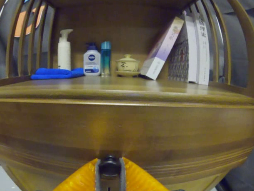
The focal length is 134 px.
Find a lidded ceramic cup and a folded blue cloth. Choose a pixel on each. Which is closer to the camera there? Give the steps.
Lidded ceramic cup: pixel (127, 65), depth ≈ 39.7 cm
Folded blue cloth: pixel (56, 74), depth ≈ 35.3 cm
Comparison: 35.3 < 39.7
Closer: folded blue cloth
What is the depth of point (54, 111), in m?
0.143
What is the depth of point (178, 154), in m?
0.148
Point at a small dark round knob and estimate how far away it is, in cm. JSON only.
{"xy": [110, 166], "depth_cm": 12.9}
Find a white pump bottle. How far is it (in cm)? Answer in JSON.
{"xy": [65, 50], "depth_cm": 39.5}
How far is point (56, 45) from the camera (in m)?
0.467
